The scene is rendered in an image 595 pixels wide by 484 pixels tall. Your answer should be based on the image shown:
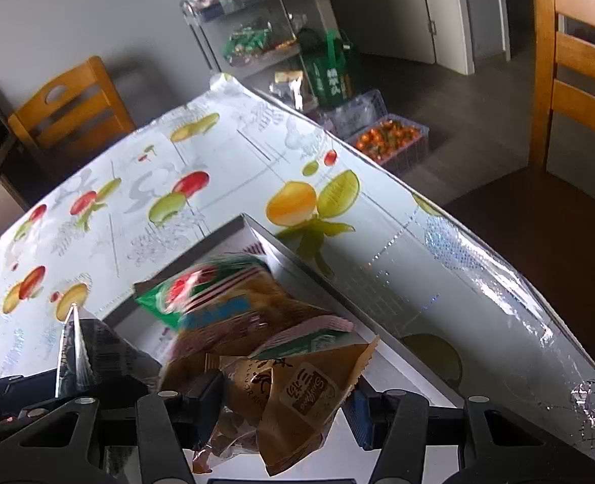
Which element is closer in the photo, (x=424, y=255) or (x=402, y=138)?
(x=424, y=255)

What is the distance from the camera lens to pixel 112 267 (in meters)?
0.392

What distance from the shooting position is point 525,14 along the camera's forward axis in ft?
7.172

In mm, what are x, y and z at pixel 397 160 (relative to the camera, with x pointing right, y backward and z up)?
(400, -1456, 333)

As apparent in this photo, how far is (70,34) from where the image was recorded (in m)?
1.070

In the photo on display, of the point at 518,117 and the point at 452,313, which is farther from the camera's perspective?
the point at 518,117

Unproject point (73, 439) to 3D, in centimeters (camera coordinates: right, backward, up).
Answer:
(-4.5, -5.8, -3.9)

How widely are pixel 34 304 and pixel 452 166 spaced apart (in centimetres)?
150.0

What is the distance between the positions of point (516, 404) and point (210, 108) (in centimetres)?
59.5

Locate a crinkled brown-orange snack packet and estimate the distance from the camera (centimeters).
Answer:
[301, 395], 11.1 centimeters

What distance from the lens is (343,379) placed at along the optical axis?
0.114 meters

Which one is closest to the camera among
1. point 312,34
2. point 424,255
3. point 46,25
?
point 424,255

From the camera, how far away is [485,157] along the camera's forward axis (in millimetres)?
1446

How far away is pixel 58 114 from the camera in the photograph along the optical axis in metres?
1.170

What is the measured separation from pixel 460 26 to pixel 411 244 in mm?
2185

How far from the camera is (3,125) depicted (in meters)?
1.068

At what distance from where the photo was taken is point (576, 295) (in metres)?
0.521

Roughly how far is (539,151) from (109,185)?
2.917 feet
